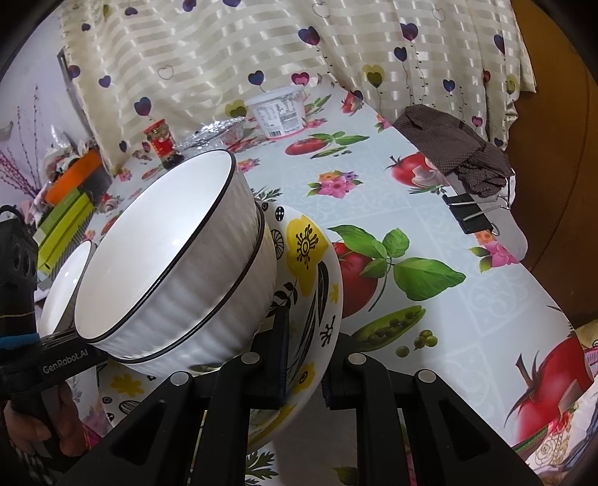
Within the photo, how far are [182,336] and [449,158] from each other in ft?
2.003

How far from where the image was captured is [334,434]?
0.092 meters

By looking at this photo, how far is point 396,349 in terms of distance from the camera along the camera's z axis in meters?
0.115

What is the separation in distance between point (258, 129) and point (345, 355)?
566 millimetres

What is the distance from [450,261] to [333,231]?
99 mm

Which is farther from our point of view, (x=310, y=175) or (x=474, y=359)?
(x=310, y=175)

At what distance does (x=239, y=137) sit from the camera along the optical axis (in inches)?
18.00

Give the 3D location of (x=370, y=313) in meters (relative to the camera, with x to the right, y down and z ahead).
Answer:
(0.045, 0.037, 0.137)

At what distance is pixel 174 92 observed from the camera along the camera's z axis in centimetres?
47.7

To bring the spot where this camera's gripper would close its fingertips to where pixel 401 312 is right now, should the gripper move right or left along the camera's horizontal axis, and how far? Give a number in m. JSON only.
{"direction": "right", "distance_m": 0.063}

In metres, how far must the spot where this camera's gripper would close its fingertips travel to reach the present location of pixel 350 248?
0.073

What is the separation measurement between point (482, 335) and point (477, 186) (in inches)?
20.05

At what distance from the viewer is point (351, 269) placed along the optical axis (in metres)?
0.163

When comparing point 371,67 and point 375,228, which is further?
point 371,67

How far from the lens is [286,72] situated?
19.54 inches

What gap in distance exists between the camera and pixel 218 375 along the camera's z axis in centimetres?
6.6

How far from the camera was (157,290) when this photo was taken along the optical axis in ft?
0.191

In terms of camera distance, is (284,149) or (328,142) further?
(284,149)

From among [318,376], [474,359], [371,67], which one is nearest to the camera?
[318,376]

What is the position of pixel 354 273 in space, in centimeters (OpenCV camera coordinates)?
(4.0, 1.4, 16.0)

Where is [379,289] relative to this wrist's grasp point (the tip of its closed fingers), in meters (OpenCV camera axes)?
(0.053, -0.013, 0.016)

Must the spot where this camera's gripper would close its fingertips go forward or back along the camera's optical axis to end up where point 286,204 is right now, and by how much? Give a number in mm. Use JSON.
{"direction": "forward", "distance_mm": 109}

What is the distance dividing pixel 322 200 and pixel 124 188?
2.227ft

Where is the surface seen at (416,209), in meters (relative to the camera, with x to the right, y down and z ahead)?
(0.106, -0.040, 0.183)

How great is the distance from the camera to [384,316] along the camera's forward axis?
0.432 feet

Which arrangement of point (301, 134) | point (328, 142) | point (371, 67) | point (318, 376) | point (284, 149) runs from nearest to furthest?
point (318, 376) < point (328, 142) < point (284, 149) < point (301, 134) < point (371, 67)

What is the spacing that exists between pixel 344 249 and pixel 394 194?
8.2cm
